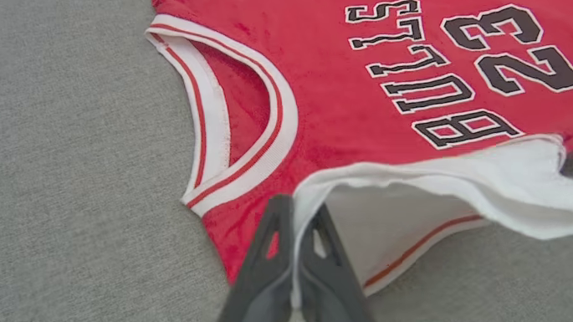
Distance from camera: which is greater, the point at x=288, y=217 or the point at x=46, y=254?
The point at x=46, y=254.
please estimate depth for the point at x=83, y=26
12.4in.
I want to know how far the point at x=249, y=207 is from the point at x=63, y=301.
4.0in.
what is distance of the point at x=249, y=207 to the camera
8.7in.
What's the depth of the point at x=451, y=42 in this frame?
12.5in.
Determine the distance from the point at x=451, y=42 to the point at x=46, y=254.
12.1in.
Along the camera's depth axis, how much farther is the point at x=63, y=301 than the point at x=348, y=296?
4.8in.
